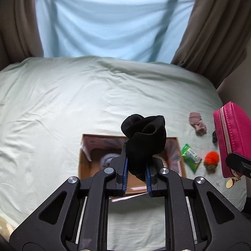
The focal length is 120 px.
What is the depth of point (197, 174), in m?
0.410
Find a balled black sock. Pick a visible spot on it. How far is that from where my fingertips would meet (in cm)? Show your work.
Where the fingertips would meet: pixel (136, 151), depth ~ 13.1 cm
Balled black sock: pixel (144, 136), depth ~ 8.8 cm
Forward = object depth - fingertip depth = 8.8 - 13.1 = -4.3 cm
Right of the fingertips ~ 0.6 cm
Down from the fingertips ~ -2.3 cm
Total distance = sqrt(forward**2 + right**2 + down**2) = sqrt((-4.3)**2 + 0.6**2 + (-2.3)**2) = 4.9 cm
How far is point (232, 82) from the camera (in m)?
0.745
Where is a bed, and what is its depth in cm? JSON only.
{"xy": [39, 115], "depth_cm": 39.8}
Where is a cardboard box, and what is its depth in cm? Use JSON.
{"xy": [82, 164], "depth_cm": 29.3}
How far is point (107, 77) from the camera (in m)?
0.603
